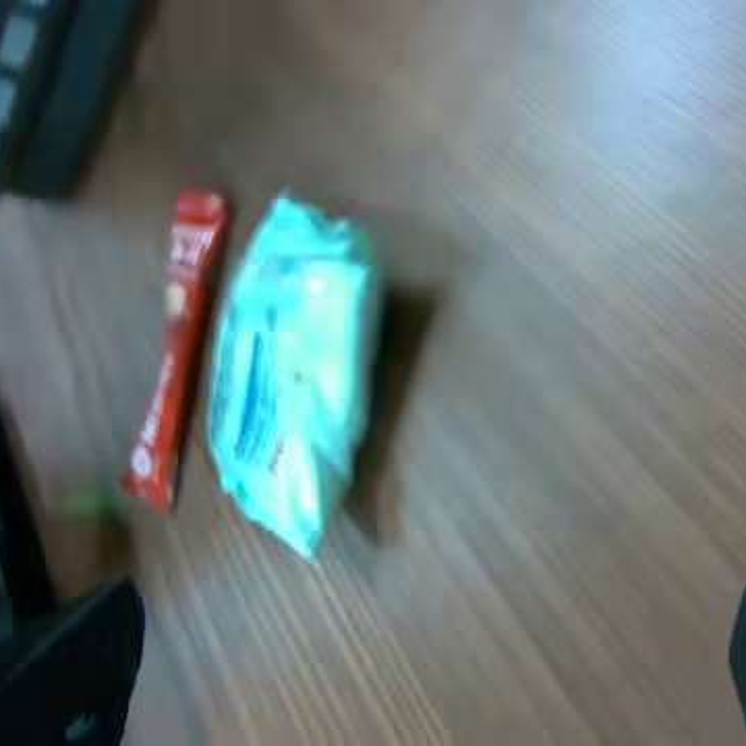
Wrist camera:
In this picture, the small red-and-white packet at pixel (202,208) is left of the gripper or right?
left
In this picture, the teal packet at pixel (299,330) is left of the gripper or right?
left
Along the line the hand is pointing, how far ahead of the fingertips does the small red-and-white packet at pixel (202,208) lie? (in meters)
0.250 meters
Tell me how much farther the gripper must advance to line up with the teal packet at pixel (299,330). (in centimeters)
15.5 centimeters
